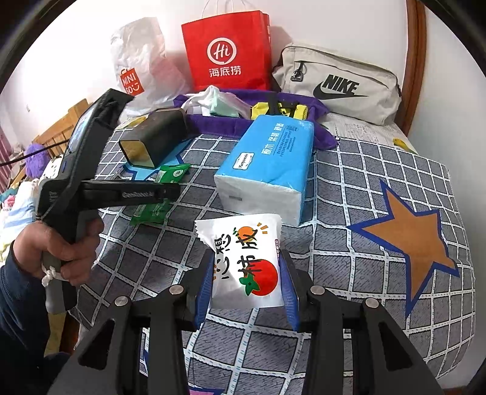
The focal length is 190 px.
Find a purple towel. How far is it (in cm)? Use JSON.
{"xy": [223, 126], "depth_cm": 32.0}
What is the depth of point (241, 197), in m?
0.192
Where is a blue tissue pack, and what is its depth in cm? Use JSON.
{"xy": [262, 176], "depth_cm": 17.1}
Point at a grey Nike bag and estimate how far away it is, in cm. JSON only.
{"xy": [358, 89], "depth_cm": 33.5}
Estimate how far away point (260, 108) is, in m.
0.340
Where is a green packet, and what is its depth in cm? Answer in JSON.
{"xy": [145, 213], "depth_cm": 21.8}
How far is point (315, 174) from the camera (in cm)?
24.7
